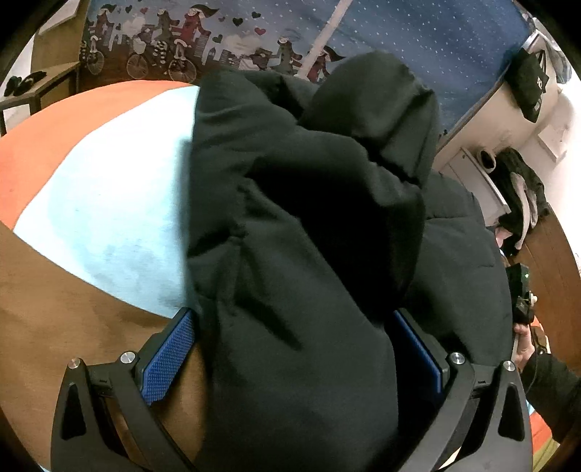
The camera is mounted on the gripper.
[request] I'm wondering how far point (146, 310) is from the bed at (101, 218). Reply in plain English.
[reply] Around 5.7 cm.
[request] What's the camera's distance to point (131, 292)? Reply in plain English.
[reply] Looks like 9.3 cm.
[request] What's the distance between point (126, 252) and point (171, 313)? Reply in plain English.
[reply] It comes to 4.1 cm.
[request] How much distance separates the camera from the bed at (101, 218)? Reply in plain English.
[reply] The camera is 8.9 cm from the bed at (101, 218).
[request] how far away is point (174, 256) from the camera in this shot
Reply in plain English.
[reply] About 11.2 cm.
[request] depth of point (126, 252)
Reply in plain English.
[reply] Close to 9.5 cm.
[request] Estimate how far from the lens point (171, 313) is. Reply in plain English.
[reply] Somewhere near 10.2 cm.
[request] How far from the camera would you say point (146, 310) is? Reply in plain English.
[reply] The camera is 9.5 cm from point (146, 310).
